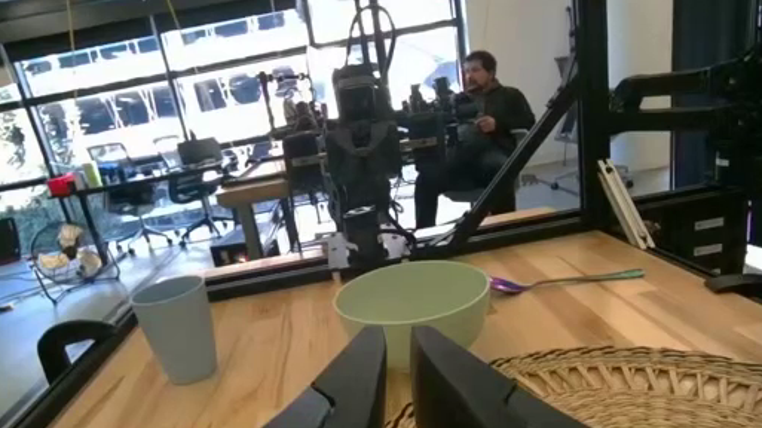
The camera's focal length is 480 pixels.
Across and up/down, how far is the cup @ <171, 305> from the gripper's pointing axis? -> To line the gripper up with the cup @ <171, 305> in its own frame, it should move 20.1 cm left and 15.1 cm down.
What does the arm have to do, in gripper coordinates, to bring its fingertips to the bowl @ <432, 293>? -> Go 7.4 cm right, 15.5 cm down and 39.5 cm forward.
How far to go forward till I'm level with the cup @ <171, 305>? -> The cup @ <171, 305>: 35.3 cm.
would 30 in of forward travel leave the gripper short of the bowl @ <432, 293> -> No
